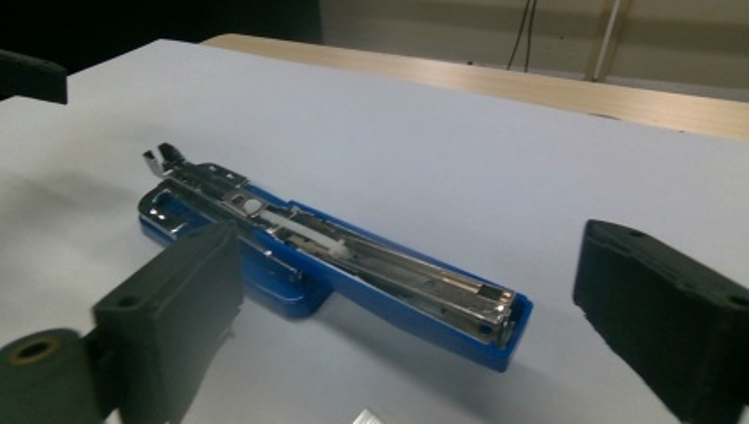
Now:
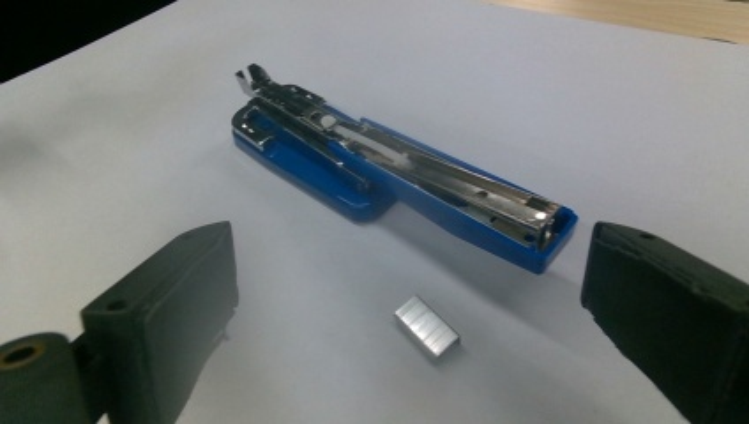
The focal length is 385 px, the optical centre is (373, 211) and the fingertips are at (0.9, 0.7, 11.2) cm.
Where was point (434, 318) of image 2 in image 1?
out of view
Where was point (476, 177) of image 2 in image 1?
[421, 265]
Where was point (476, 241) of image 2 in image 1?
[428, 337]
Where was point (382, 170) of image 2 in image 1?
[317, 261]
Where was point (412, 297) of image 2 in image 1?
[362, 411]
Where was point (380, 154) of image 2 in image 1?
[314, 242]
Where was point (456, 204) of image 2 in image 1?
[401, 296]
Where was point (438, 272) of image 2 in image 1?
[388, 373]
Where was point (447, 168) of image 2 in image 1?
[389, 255]
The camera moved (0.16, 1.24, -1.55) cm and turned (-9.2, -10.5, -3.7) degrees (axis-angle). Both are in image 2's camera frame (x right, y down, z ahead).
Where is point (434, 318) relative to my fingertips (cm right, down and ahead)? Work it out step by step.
Same point in image 1: out of view, so can't triangulate
Depth by eye ≈ 14.7 cm
Right of the camera = (x − centre x) × depth / focal length = (434 − 373) × 14.7 / 385 = 2.3 cm
Down from the camera = (y − centre y) × depth / focal length = (318 − 211) × 14.7 / 385 = 4.1 cm
Offset = (right, down, depth) − fingertips = (2.3, 4.1, 14.7) − (0.9, 0.7, 11.2) = (1.4, 3.4, 3.5) cm
Between the fingers? no
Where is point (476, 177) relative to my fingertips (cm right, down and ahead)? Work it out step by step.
Same point in image 1: (421, 265)
Lens distortion: small
With the camera's turn undone = (421, 265) rotated by (9.2, 10.5, 3.7) degrees = (493, 209)
Shift in y = 209 − 177 = 32 px
Pixels from centre = 209 − 211 = -2 px
Depth = (focal length × move down − pixels from centre × move ahead) / shift = (385 × 1.24 − (-2) × (-1.55)) / 32 = (477.4 − 3.1) / 32 = 474.3 / 32 = 14.8 cm
Right of the camera = (x − centre x) × depth / focal length = (476 − 373) × 14.8 / 385 = 4.0 cm
Down from the camera = (y − centre y) × depth / focal length = (177 − 211) × 14.8 / 385 = -1.3 cm
Offset = (right, down, depth) − fingertips = (4.0, -1.3, 14.8) − (0.9, 0.7, 11.2) = (3.1, -2.0, 3.6) cm
Between the fingers? no
